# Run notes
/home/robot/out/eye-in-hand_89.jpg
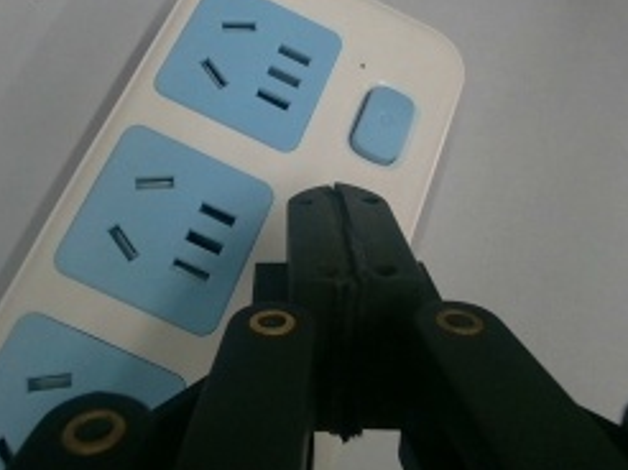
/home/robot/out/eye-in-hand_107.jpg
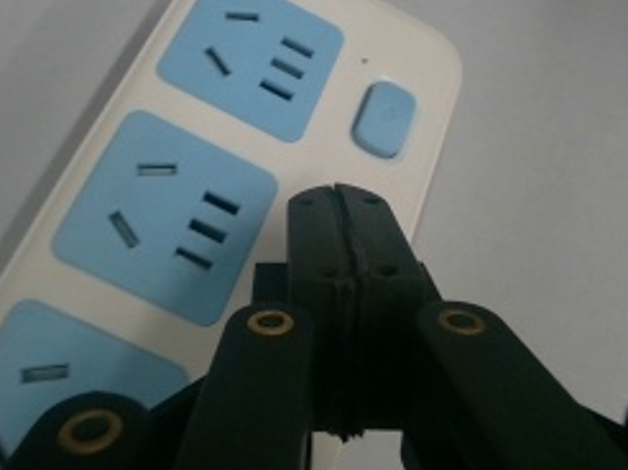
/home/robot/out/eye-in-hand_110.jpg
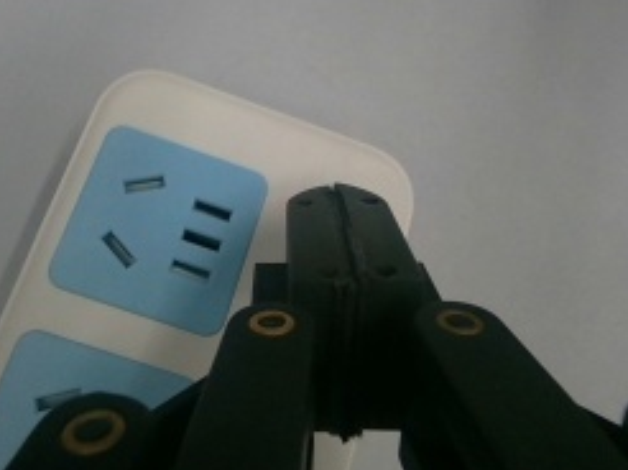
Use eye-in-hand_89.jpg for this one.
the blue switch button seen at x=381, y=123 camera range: 127 mm
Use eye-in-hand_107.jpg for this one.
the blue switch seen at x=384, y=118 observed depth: 127 mm
